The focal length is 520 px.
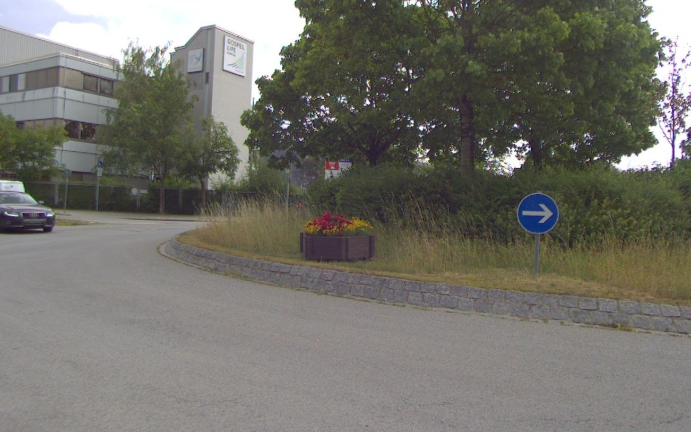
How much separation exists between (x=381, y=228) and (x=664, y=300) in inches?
216

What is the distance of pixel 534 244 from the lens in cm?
963

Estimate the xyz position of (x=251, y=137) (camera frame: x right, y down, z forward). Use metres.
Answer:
(-3.48, -2.78, 19.12)

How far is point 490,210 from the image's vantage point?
10.5 meters

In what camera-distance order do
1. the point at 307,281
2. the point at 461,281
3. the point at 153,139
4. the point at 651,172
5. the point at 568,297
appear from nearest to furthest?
the point at 568,297
the point at 461,281
the point at 307,281
the point at 651,172
the point at 153,139

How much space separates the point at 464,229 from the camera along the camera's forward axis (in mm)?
10922

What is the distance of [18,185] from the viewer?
29.4 m

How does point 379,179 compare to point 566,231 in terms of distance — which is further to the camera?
point 379,179

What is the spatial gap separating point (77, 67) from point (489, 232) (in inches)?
1806

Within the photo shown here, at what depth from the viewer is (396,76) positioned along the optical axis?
12.2 m

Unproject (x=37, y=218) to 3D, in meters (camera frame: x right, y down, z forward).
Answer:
(-10.59, 0.09, 17.45)

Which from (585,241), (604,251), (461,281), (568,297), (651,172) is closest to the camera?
(568,297)

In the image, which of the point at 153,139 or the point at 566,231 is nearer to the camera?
the point at 566,231

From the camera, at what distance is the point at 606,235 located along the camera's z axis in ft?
33.1

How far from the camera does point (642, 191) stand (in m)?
10.5

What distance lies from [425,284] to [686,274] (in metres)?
3.74

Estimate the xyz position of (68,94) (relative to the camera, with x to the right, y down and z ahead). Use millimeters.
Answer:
(-24518, -10323, 44564)

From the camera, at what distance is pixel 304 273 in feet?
26.1

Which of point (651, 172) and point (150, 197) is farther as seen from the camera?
point (150, 197)

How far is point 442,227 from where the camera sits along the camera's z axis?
36.5ft

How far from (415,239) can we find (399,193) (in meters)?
2.31

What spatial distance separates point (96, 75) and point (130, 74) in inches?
164

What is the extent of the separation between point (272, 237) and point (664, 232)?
748 centimetres
